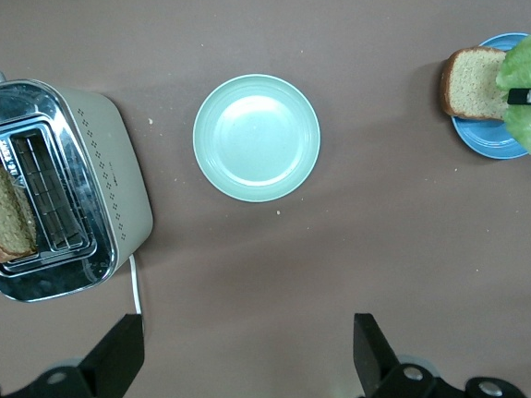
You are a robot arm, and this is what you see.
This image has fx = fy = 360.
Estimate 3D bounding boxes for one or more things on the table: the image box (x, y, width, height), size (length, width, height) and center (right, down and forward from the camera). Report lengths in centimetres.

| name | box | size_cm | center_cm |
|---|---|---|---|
| blue plate | [193, 75, 127, 127] | [19.5, 19.3, 1.8] | [-1.3, -9.5, 57.3] |

